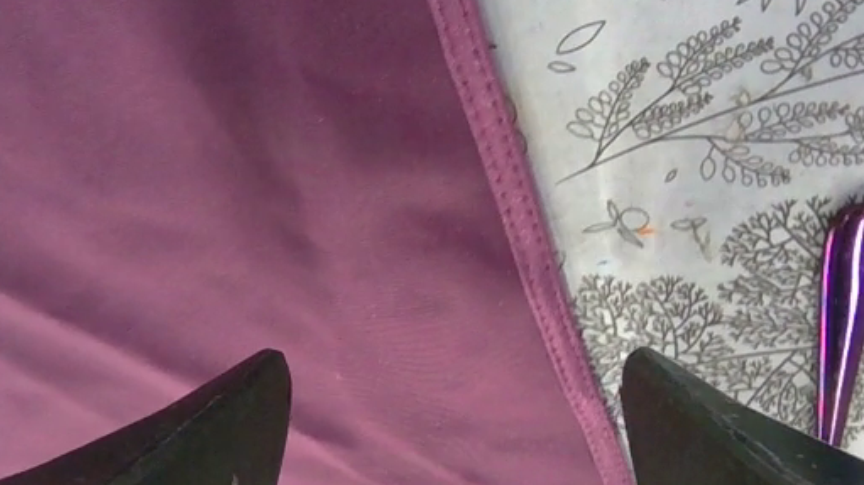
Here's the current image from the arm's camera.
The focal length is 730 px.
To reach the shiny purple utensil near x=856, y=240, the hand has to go right.
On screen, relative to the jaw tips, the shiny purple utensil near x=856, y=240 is higher.
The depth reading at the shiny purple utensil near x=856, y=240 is 0.140m.
